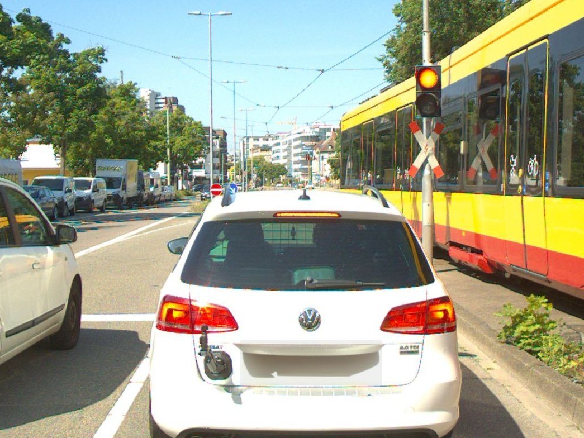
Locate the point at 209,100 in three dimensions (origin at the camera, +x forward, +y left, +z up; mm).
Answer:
(48680, 4447, 6146)

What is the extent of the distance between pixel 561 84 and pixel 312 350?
234 inches

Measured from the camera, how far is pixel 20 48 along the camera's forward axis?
3233cm

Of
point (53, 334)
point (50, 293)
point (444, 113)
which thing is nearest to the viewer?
point (50, 293)

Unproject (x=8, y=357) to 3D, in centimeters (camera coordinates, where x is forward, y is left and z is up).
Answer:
(639, 200, -93)

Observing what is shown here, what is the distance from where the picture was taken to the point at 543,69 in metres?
9.52

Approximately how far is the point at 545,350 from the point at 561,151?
2.97m

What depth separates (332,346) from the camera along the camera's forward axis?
14.5ft

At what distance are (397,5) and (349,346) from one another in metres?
57.7

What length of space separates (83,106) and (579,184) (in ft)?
163

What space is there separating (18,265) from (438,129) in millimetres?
8365

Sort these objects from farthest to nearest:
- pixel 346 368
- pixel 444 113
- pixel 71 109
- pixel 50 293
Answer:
1. pixel 71 109
2. pixel 444 113
3. pixel 50 293
4. pixel 346 368

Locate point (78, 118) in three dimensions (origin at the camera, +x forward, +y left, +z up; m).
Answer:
(54.88, 13.04, 5.86)

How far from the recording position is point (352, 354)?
4.59 metres

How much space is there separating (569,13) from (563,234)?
6.75 ft

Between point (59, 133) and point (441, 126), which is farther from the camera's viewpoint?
point (59, 133)

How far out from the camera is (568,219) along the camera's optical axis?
28.6 ft

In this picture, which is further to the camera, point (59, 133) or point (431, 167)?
point (59, 133)

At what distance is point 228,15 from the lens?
48.6m

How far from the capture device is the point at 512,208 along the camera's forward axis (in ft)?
34.7

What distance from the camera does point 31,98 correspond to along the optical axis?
45.5 meters

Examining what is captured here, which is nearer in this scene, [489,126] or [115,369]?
[115,369]

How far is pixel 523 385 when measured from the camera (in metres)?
7.04
